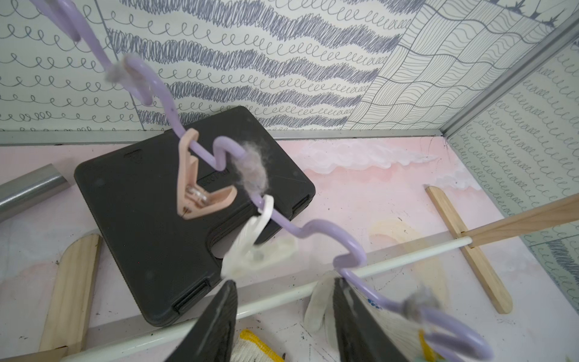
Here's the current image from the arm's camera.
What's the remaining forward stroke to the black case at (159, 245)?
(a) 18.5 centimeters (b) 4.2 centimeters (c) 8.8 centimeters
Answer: c
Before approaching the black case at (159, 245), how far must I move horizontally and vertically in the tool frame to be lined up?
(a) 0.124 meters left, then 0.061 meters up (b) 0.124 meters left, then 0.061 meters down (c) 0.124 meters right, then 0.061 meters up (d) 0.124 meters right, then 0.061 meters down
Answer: b
